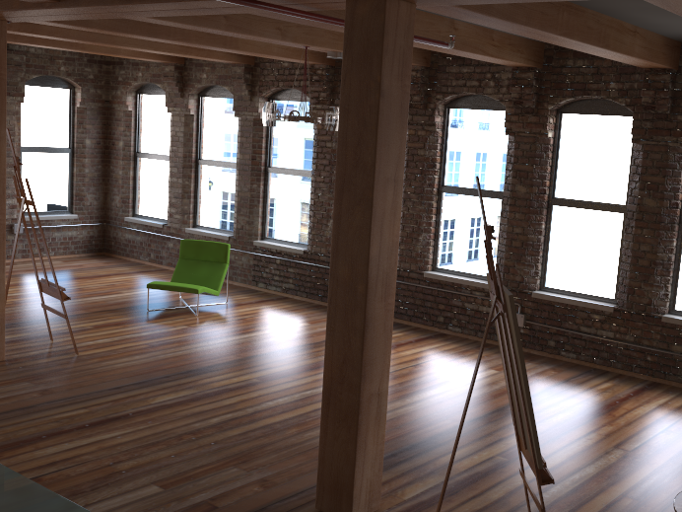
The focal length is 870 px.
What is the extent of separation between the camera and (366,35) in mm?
4910

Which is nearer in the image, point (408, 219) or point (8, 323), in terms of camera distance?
point (8, 323)

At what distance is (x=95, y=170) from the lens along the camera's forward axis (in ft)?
47.1

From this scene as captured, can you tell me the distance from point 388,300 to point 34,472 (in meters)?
2.61

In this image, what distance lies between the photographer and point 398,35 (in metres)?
4.94

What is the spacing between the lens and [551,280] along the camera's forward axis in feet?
31.8

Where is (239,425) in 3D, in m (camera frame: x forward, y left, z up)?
(6.84, 0.79, -1.32)

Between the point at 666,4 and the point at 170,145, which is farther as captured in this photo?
the point at 170,145

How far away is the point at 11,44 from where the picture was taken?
42.4ft

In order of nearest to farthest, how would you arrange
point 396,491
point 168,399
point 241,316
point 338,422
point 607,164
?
point 338,422 < point 396,491 < point 168,399 < point 607,164 < point 241,316

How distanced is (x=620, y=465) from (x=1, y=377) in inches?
206

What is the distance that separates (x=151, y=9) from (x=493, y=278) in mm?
3235

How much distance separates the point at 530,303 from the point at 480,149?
6.25 ft

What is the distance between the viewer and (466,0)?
4.77m

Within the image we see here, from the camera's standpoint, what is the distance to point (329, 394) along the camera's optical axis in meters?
5.28

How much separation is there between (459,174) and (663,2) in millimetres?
5792

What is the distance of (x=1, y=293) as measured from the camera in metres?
8.11

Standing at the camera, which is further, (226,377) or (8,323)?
(8,323)

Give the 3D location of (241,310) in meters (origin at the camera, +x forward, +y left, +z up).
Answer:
(11.03, 1.24, -0.68)

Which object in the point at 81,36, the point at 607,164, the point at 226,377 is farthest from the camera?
the point at 81,36

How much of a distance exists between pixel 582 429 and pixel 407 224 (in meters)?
4.13

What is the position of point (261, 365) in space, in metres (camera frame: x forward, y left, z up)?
(8.58, 0.77, -1.07)

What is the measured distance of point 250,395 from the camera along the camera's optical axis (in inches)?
300
